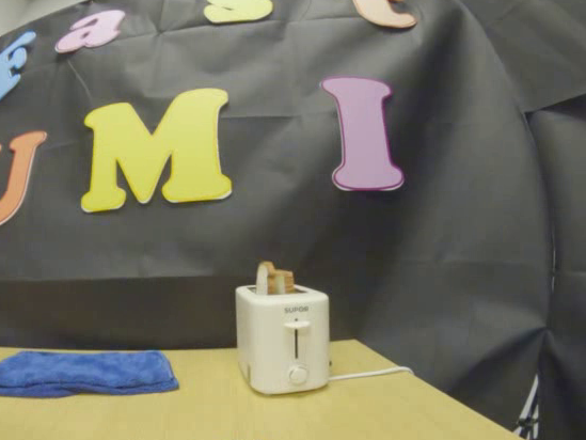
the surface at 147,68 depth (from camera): 771 millimeters
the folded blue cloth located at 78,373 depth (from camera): 420 millimeters
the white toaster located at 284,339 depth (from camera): 452 millimeters
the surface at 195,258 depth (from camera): 687 millimeters
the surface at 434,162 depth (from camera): 685 millimeters
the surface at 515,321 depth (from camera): 592 millimeters
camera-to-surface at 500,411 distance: 568 millimeters
